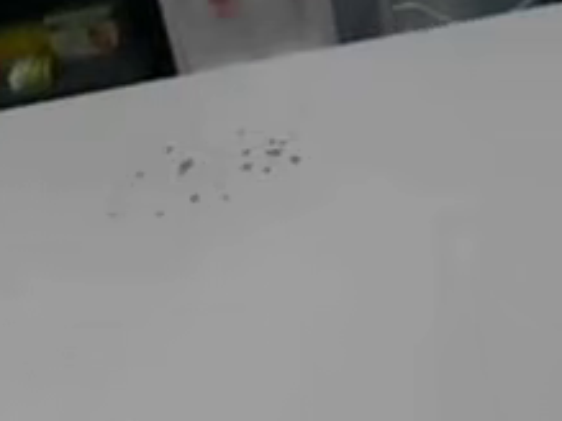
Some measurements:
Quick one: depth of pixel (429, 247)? Estimated at 15.5 inches.
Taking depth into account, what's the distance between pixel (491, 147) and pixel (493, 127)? ~1.0 inches
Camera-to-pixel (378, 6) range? Roughly 72.7 inches.
